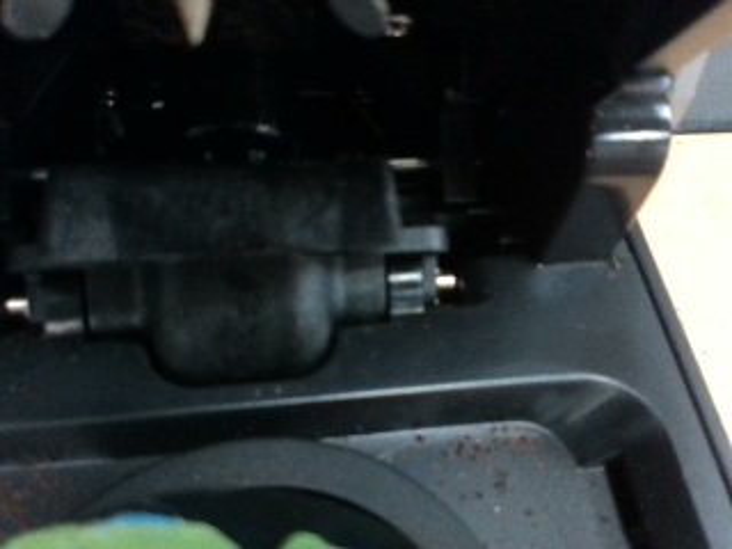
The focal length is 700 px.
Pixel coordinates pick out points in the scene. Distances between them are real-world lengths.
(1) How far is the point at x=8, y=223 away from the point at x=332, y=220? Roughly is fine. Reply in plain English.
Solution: 5 centimeters or so.
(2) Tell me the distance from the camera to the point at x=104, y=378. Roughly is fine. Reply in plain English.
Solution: Approximately 8 centimeters.
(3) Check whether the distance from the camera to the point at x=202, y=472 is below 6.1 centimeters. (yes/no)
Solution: No.
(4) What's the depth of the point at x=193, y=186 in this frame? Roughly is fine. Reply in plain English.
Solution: It's roughly 6 centimeters from the lens.
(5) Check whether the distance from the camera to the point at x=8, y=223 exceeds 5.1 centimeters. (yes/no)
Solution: Yes.
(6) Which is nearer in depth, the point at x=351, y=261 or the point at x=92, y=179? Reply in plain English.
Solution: It looks like the point at x=92, y=179 is nearer.
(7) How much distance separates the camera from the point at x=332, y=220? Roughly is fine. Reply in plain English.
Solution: The point at x=332, y=220 sits about 6 centimeters away.
